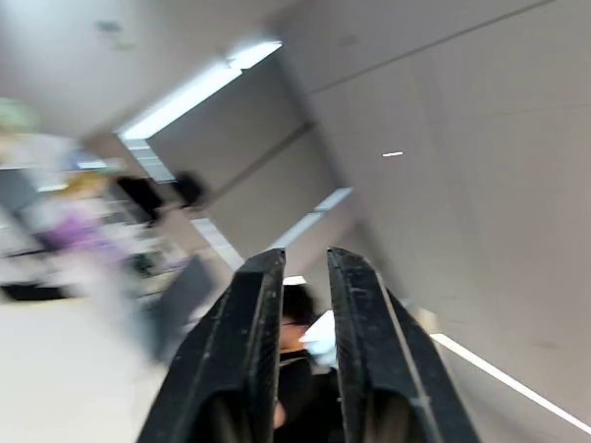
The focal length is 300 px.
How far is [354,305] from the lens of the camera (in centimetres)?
6.3

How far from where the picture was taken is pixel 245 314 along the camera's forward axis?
0.205 feet

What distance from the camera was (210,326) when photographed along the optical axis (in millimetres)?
61

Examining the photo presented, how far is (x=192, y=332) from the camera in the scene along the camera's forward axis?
60 millimetres

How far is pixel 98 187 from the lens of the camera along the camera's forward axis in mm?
848

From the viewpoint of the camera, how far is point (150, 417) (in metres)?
0.050

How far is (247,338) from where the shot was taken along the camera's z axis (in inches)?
2.27

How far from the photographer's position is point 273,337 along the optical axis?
2.69 inches
